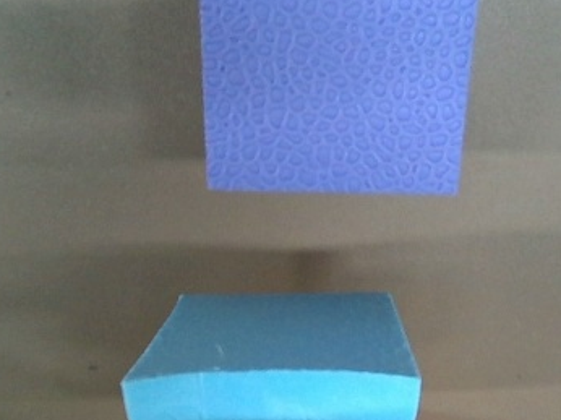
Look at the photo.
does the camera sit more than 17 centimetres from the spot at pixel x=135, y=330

yes

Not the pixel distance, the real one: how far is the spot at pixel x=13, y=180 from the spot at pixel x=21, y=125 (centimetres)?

2.0 centimetres

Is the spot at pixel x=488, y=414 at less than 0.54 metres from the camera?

yes

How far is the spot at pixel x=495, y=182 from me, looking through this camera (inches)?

8.2 inches

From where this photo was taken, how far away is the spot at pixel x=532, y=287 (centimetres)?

22.2 centimetres

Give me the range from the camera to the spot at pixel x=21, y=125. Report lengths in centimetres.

21.5 centimetres

